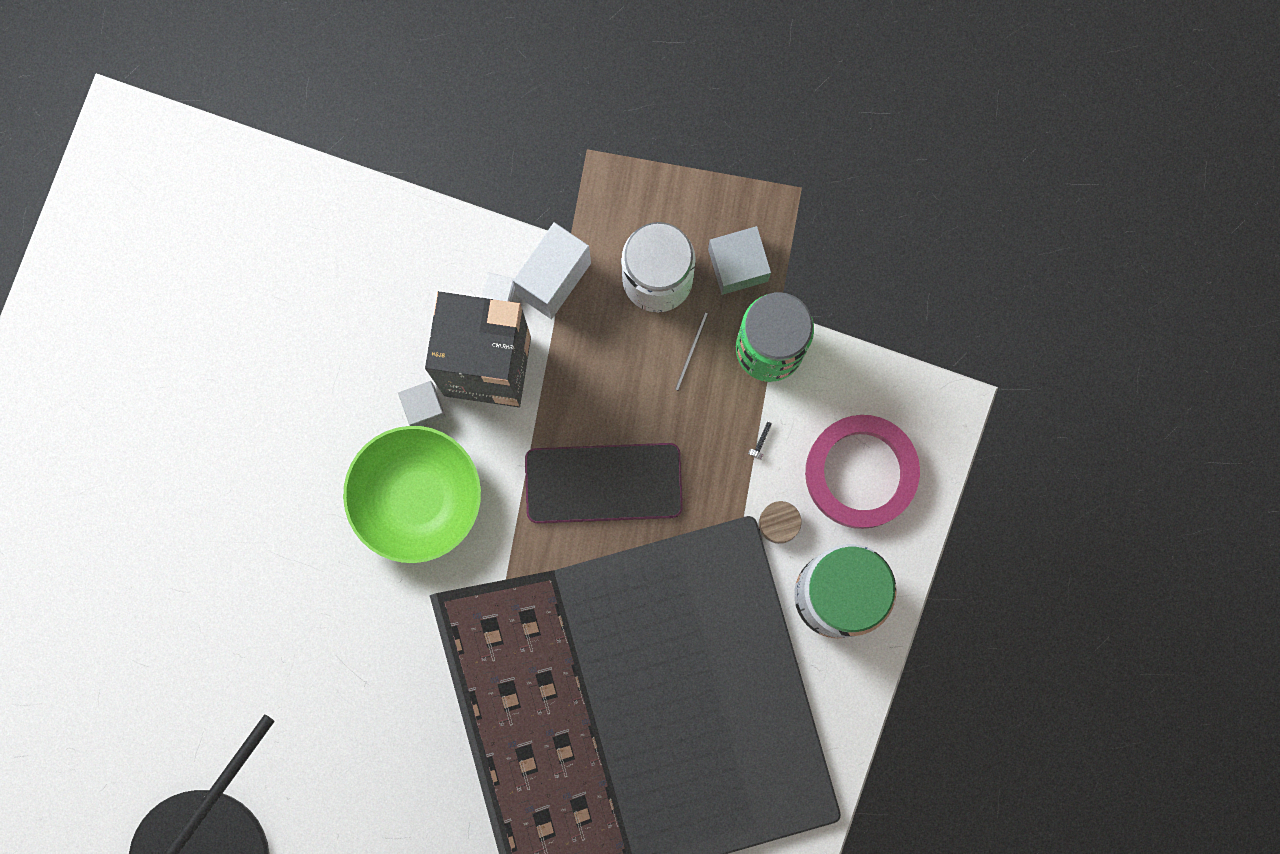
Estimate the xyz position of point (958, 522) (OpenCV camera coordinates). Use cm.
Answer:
(42.0, 12.6, 277.1)

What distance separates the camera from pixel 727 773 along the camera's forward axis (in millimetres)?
1993

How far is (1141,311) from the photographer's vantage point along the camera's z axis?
110.40 inches

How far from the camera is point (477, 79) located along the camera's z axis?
9.317 ft

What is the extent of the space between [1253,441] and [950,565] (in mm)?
436

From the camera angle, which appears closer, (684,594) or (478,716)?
(478,716)

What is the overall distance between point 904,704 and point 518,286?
101.7 cm

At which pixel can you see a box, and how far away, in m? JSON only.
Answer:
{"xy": [478, 349], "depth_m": 1.860}

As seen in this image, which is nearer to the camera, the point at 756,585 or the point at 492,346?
the point at 492,346

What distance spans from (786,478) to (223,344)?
0.565 m

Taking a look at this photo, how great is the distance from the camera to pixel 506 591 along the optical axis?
76.53 inches

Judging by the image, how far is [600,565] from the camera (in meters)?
2.017

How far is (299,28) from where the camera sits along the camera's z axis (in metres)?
2.848

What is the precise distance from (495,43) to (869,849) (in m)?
1.182

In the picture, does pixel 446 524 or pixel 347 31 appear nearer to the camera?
pixel 446 524

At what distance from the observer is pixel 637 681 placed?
2003 mm

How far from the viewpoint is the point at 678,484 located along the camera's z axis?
202.9 centimetres

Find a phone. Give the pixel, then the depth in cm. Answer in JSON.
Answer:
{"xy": [603, 483], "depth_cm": 202.9}

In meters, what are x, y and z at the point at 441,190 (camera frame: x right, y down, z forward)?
(-0.267, -0.318, 2.822)
